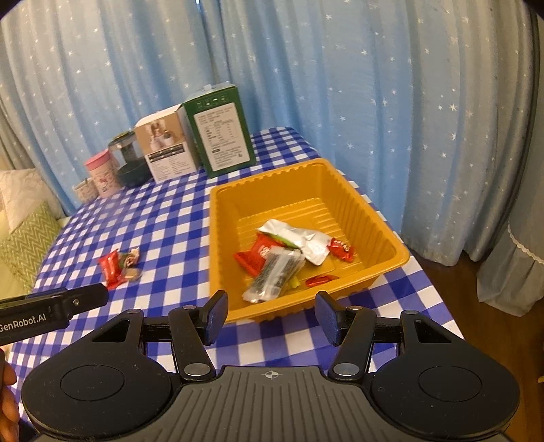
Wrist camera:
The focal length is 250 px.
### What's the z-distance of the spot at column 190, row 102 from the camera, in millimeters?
approx. 491mm

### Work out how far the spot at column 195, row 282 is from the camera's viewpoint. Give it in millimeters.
approx. 371mm

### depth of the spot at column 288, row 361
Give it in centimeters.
approx. 25.3cm

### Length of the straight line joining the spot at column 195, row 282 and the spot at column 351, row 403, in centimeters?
approx. 35.4cm

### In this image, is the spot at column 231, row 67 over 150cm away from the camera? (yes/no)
no

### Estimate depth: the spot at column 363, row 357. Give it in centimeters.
approx. 6.2cm

